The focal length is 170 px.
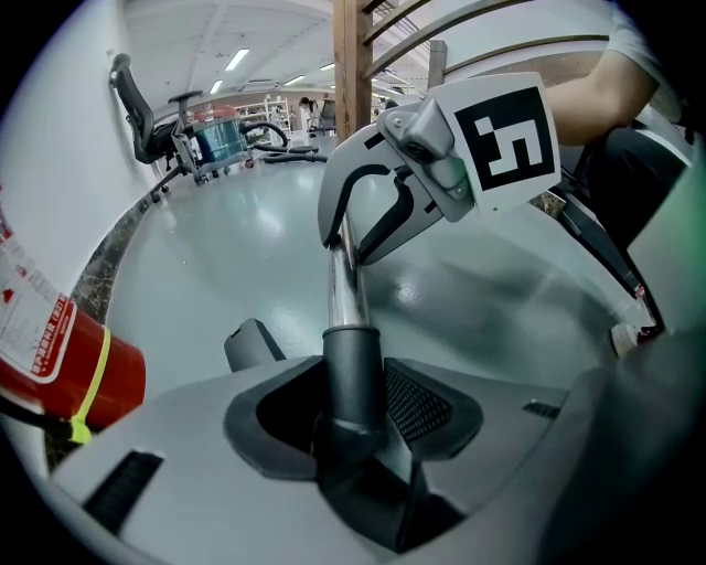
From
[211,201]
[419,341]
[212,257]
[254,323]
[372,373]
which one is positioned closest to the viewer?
[372,373]

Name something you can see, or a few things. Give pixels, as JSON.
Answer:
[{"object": "wooden post", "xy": [351, 66]}, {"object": "office chair", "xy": [137, 104]}]

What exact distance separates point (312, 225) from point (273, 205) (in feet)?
0.56

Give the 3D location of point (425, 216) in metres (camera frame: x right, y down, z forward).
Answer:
(0.063, -0.056, 0.136)

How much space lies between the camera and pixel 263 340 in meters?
0.13

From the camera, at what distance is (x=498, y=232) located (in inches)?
12.74

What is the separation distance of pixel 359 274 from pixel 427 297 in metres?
0.11

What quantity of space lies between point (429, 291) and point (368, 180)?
48.0 cm

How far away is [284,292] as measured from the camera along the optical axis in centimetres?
20.5

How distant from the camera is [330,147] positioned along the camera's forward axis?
1234 millimetres

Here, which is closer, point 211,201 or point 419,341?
point 419,341

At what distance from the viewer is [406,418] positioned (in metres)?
0.07

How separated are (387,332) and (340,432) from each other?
112 millimetres

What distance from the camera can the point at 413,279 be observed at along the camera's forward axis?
0.22m

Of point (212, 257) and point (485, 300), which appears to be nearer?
point (485, 300)

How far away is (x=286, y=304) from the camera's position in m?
0.19

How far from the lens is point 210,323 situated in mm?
168

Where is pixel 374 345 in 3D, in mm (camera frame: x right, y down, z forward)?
(14, 44, 105)
